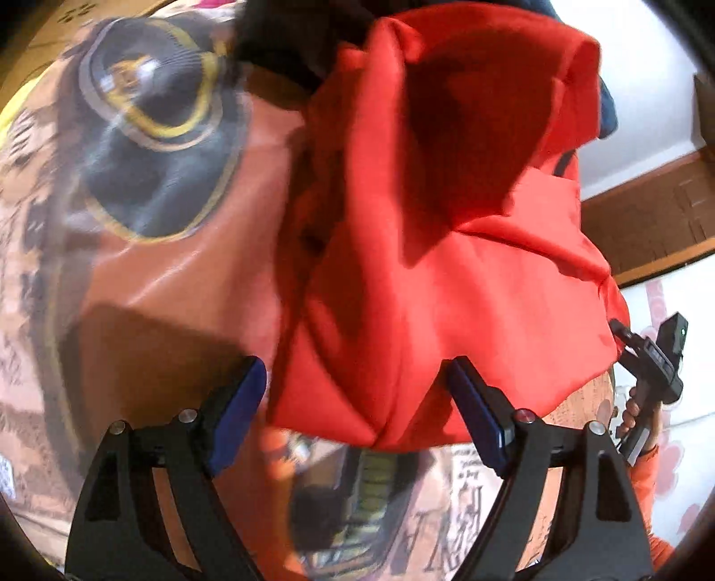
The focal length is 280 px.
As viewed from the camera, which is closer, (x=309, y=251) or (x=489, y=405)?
(x=489, y=405)

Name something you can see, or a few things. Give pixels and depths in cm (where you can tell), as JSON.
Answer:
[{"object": "dark wooden door", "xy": [657, 215]}, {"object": "printed bedspread", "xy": [148, 277], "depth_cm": 8.2}, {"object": "large red garment", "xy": [447, 268], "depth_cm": 11.8}]

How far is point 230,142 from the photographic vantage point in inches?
4.19

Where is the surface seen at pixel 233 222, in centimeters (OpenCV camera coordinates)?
(-5.4, -2.9, 10.8)

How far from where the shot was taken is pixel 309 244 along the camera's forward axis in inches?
5.02

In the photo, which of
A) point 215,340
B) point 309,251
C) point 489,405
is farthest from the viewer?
point 309,251

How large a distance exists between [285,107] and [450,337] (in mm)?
154

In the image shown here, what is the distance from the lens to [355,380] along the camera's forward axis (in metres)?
0.099

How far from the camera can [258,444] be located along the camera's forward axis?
3.91 inches

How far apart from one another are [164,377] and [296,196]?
10.6 cm

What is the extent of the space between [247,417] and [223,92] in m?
0.150

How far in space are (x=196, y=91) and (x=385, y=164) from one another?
0.100 meters

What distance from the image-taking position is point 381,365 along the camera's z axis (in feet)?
0.312

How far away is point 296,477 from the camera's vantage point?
100 mm

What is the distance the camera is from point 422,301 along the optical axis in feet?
0.367

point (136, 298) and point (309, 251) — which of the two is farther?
point (309, 251)

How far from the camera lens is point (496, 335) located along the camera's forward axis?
0.387ft

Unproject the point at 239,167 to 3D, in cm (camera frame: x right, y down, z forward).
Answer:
(-5.5, -5.6, 11.0)
